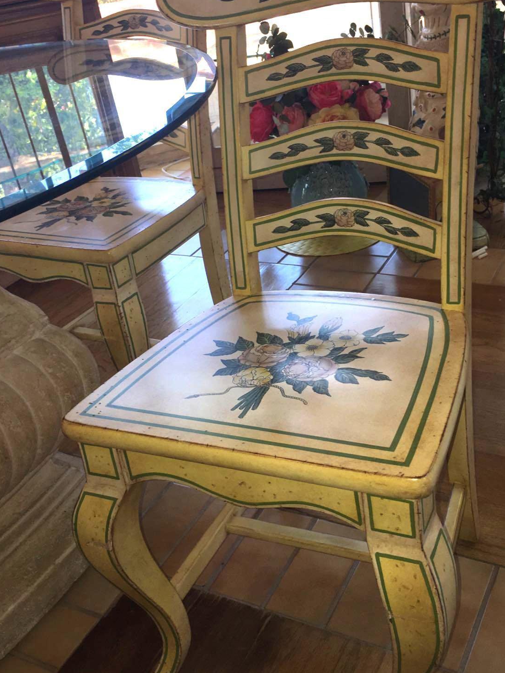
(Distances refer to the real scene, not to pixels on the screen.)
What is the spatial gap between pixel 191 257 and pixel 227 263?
19 cm

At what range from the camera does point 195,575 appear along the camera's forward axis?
1257 mm

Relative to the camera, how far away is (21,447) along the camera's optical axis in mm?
1386

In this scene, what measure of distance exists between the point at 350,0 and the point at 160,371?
2.06ft

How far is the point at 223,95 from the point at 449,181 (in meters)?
0.41

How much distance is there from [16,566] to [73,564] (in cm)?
12

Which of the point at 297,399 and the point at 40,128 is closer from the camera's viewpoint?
the point at 297,399

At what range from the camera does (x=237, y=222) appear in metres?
1.29

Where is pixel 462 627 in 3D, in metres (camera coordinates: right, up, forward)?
(0.36, -0.50, 1.26)

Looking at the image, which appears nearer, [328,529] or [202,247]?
[328,529]

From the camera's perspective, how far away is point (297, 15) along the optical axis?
109 inches

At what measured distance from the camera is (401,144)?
1.15 metres

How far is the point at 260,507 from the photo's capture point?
0.94m

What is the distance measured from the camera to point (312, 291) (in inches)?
52.0

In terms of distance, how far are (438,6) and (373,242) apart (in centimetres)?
79

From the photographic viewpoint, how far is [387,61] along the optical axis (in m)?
1.11

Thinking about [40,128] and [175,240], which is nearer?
[40,128]

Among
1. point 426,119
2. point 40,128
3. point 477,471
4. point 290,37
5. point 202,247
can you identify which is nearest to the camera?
point 40,128

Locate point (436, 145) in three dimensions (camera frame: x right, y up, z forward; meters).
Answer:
(0.28, 0.29, 1.11)

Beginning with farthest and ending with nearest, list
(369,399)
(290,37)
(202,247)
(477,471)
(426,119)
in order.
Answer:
(290,37), (426,119), (202,247), (477,471), (369,399)

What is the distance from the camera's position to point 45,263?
1.59 meters

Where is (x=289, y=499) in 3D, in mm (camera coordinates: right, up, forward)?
(48, -208, 942)

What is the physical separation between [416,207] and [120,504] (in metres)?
1.78
